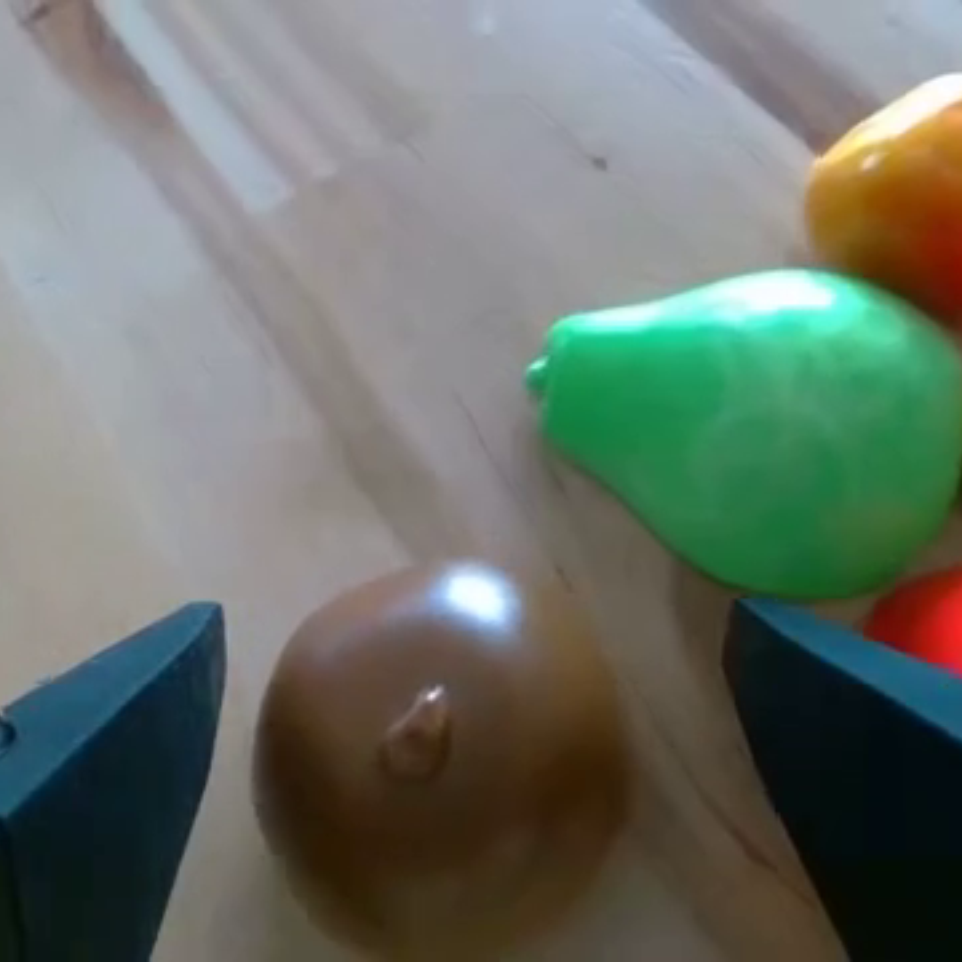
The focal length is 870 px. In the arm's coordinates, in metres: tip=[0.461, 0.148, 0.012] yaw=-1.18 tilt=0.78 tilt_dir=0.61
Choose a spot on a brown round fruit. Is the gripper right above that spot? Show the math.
Brown round fruit: pixel (434, 746)
Where the gripper would land: (494, 627)
Error right in the image ≈ -0.005 m
Error up in the image ≈ -0.015 m
Image right, in the arm's axes = (cos(yaw), sin(yaw)) = (cos(-1.18), sin(-1.18)) = (0.381, -0.925)
Image up, in the arm's axes = (-sin(yaw), cos(yaw)) = (0.925, 0.381)
Move = error right × image right + error up × image up = -0.005 × (0.381, -0.925) + (-0.015) × (0.925, 0.381) = (-0.016, -0.001) m
Target = tip + move = (0.461, 0.148) + (-0.016, -0.001) = (0.445, 0.147) m
Length of the move = √((-0.016)² + (-0.001)²) = 0.016 m
Lined up (within 0.02 m)? 0.016 < 0.02, so yes
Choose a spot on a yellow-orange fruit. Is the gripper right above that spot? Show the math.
Yellow-orange fruit: pixel (931, 193)
Where the gripper would land: (494, 627)
Error right in the image ≈ 0.061 m
Error up in the image ≈ 0.056 m
Image right, in the arm's axes = (cos(yaw), sin(yaw)) = (cos(-1.18), sin(-1.18)) = (0.381, -0.925)
Image up, in the arm's axes = (-sin(yaw), cos(yaw)) = (0.925, 0.381)
Move = error right × image right + error up × image up = 0.061 × (0.381, -0.925) + 0.056 × (0.925, 0.381) = (0.075, -0.035) m
Target = tip + move = (0.461, 0.148) + (0.075, -0.035) = (0.536, 0.113) m
Length of the move = √(0.075² + (-0.035)²) = 0.083 m
Lined up (within 0.02 m)? 0.083 ≥ 0.02, so no
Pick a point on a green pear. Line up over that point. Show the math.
Green pear: pixel (768, 428)
Where the gripper would land: (494, 627)
Error right in the image ≈ 0.036 m
Error up in the image ≈ 0.024 m
Image right, in the arm's axes = (cos(yaw), sin(yaw)) = (cos(-1.18), sin(-1.18)) = (0.381, -0.925)
Image up, in the arm's axes = (-sin(yaw), cos(yaw)) = (0.925, 0.381)
Move = error right × image right + error up × image up = 0.036 × (0.381, -0.925) + 0.024 × (0.925, 0.381) = (0.036, -0.024) m
Target = tip + move = (0.461, 0.148) + (0.036, -0.024) = (0.497, 0.124) m
Length of the move = √(0.036² + (-0.024)²) = 0.043 m
Lined up before moving (within 0.02 m)? 0.043 ≥ 0.02, so no
